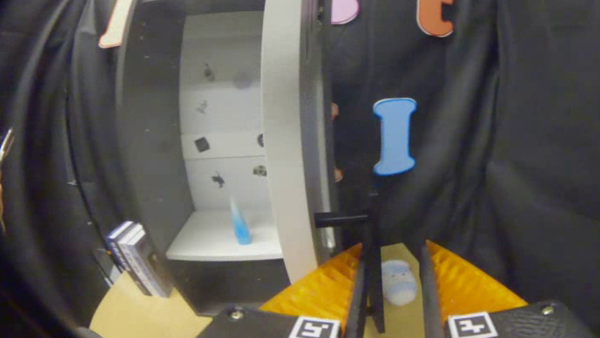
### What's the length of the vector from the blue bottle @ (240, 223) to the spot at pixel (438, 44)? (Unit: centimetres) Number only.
80.6

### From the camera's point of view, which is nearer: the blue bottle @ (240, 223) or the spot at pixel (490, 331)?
spot at pixel (490, 331)

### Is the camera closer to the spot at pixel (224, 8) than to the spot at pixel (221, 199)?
yes

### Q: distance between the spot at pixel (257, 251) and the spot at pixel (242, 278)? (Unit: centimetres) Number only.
25.2

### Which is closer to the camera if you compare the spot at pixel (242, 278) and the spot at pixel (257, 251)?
spot at pixel (257, 251)

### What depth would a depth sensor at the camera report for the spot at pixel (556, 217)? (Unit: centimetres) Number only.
53.3

